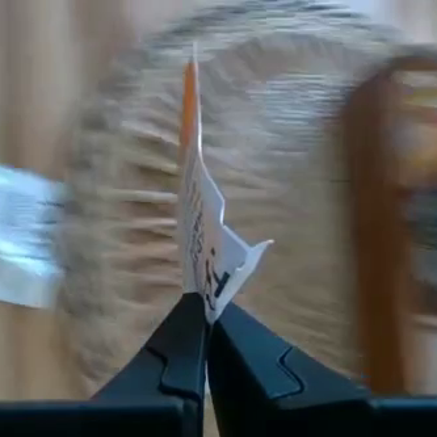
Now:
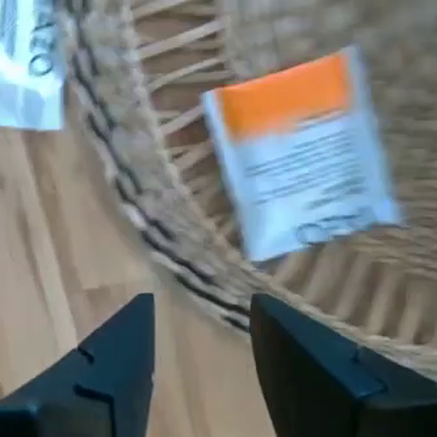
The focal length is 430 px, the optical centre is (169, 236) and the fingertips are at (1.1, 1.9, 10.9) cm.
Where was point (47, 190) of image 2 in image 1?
[14, 358]
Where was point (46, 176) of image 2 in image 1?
[15, 346]
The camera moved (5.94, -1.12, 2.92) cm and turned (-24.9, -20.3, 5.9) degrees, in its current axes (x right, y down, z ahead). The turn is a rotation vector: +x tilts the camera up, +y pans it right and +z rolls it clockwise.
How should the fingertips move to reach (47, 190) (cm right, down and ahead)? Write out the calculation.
Match in image 1: (14, 358)
Lens distortion: small
Corrected for the turn = (14, 358) rotated by (24.9, 20.3, -5.9) degrees = (179, 171)
Shift in x = 179 − 47 = 132 px
Pixels from centre = 179 − 169 = 10 px
Depth = (focal length × move right − pixels from centre × move ahead) / shift = (430 × 5.94 − 10 × 2.92) / 132 = (2554.2 − 29.2) / 132 = 2525 / 132 = 19.1 cm
Right of the camera = (x − centre x) × depth / focal length = (47 − 169) × 19.1 / 430 = -5.4 cm
Down from the camera = (y − centre y) × depth / focal length = (190 − 236) × 19.1 / 430 = -2.0 cm
Offset = (right, down, depth) − fingertips = (-5.4, -2.0, 19.1) − (1.1, 1.9, 10.9) = (-6.5, -3.9, 8.2) cm
Between the fingers? no
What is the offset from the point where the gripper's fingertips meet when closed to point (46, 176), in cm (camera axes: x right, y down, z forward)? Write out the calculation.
Match in image 1: (15, 346)
Lens distortion: small
Corrected for the turn = (15, 346) rotated by (24.9, 20.3, -5.9) degrees = (178, 160)
Shift in x = 178 − 46 = 132 px
Pixels from centre = 178 − 169 = 9 px
Depth = (focal length × move right − pixels from centre × move ahead) / shift = (430 × 5.94 − 9 × 2.92) / 132 = (2554.2 − 26.28) / 132 = 2527.92 / 132 = 19.2 cm
Right of the camera = (x − centre x) × depth / focal length = (46 − 169) × 19.2 / 430 = -5.5 cm
Down from the camera = (y − centre y) × depth / focal length = (176 − 236) × 19.2 / 430 = -2.7 cm
Offset = (right, down, depth) − fingertips = (-5.5, -2.7, 19.2) − (1.1, 1.9, 10.9) = (-6.6, -4.6, 8.3) cm
Between the fingers? no
